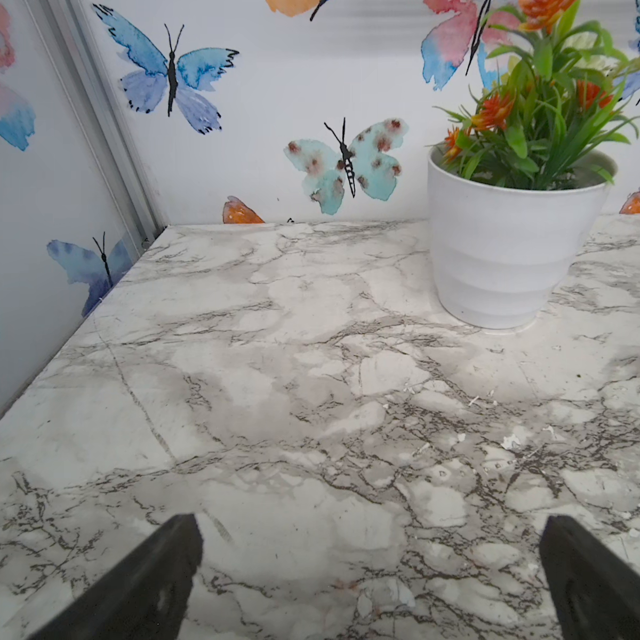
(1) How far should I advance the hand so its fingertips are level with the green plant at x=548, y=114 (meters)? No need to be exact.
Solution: About 0.16 meters.
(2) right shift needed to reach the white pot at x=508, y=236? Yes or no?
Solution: Yes.
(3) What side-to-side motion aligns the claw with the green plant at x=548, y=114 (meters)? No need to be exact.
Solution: Right 0.10 meters.
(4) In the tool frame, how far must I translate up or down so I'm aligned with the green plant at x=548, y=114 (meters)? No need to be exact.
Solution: Up 0.10 meters.
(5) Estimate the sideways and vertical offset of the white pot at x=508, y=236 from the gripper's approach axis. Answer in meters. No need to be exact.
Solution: Right 0.09 meters, up 0.03 meters.
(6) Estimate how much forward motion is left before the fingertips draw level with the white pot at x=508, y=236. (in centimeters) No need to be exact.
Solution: About 17 centimeters.
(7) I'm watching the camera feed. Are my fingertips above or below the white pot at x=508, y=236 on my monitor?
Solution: Below.
